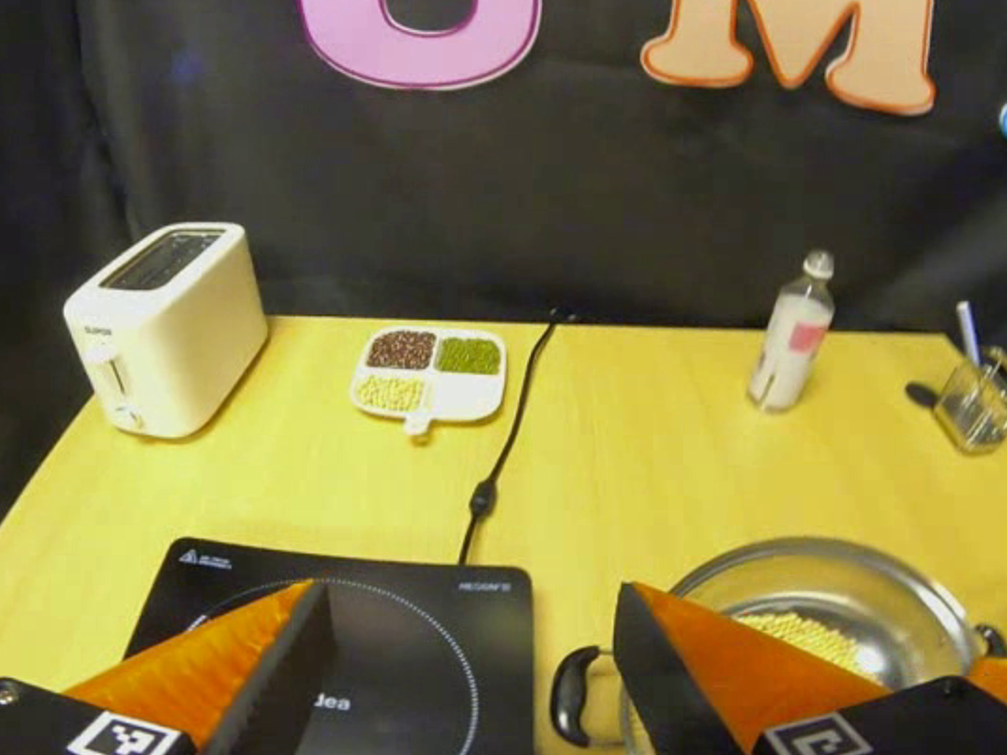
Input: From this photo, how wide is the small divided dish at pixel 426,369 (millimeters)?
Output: 160
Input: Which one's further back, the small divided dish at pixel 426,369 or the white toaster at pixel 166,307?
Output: small divided dish
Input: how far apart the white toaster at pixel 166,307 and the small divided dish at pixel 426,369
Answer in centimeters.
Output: 27.9
